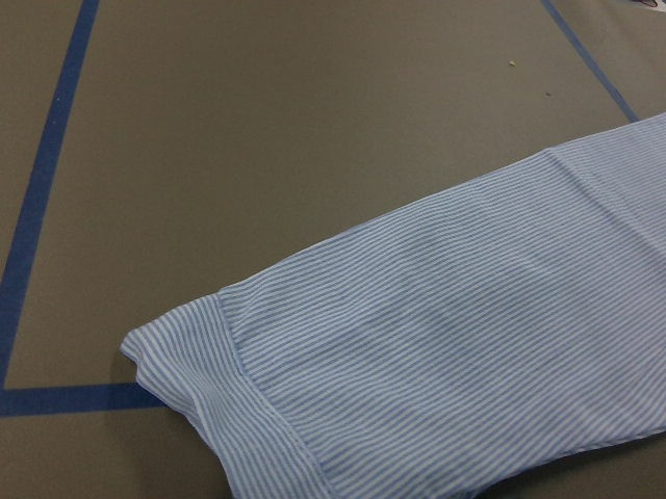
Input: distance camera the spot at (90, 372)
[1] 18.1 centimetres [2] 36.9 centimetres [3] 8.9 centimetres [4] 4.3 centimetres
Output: 1
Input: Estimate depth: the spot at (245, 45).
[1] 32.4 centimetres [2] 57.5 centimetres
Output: 1
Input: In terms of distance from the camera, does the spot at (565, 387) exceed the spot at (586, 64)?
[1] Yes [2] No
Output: 2
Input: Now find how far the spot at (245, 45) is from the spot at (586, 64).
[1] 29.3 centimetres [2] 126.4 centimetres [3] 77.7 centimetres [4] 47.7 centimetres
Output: 1
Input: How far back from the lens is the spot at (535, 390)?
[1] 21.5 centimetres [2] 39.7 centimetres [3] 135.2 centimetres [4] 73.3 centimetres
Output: 1
